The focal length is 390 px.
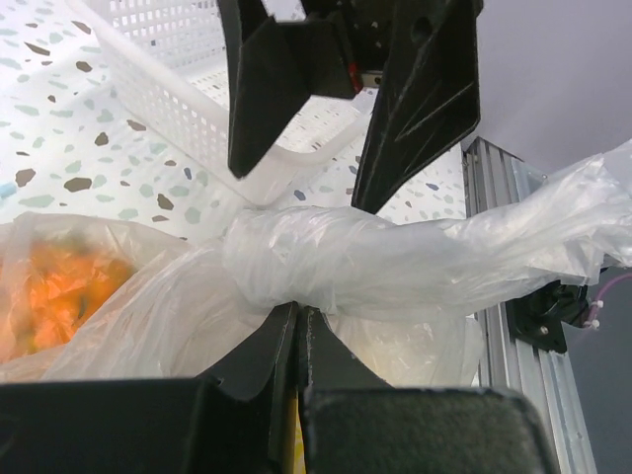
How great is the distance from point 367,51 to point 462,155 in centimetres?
50.2

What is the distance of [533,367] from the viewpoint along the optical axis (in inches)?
15.74

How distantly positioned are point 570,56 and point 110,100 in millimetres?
624

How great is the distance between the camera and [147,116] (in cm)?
38.0

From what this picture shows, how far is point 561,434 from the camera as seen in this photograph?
359 mm

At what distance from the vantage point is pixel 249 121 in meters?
0.22

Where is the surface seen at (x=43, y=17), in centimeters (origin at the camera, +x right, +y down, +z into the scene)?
(-32.1, -25.7, 44.0)

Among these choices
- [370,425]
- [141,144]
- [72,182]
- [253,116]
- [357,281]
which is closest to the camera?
[370,425]

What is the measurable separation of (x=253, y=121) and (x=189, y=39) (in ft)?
1.02

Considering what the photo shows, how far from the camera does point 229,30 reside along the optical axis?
8.21 inches

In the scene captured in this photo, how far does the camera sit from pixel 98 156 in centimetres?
35.2

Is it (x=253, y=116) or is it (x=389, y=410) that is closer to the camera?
(x=389, y=410)

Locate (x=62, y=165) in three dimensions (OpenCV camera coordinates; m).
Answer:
(-0.226, -0.065, 0.332)

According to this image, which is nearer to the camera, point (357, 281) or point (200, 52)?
point (357, 281)

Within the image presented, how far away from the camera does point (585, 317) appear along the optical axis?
473 millimetres

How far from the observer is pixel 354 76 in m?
0.23

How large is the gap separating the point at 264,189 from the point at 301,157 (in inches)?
2.83

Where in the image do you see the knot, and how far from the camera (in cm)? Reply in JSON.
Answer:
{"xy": [346, 262], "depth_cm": 10.8}
